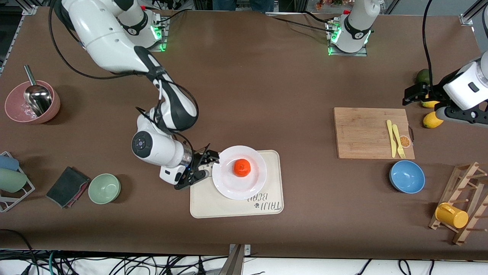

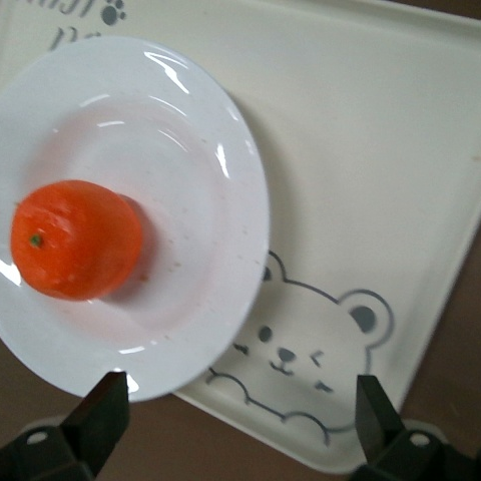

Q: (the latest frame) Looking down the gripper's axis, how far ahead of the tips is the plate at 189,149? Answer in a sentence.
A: Along the gripper's pointing direction, the plate at 189,149 lies ahead of the fingertips by 9.5 cm.
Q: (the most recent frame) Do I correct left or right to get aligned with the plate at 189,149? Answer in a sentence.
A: With respect to the fingers, the plate at 189,149 is located on the left.
